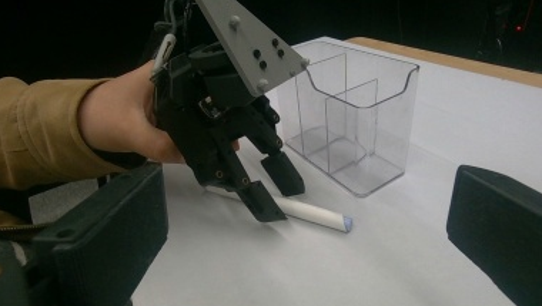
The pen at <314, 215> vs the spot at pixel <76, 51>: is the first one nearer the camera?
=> yes
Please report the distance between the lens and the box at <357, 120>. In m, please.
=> Around 0.227 metres.
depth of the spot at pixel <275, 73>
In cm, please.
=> The depth is 19.8 centimetres.
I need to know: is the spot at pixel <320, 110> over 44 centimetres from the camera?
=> no
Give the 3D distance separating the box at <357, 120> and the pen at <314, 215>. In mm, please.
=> About 81 millimetres apart.
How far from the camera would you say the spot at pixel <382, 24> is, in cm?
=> Approximately 160.4 centimetres.
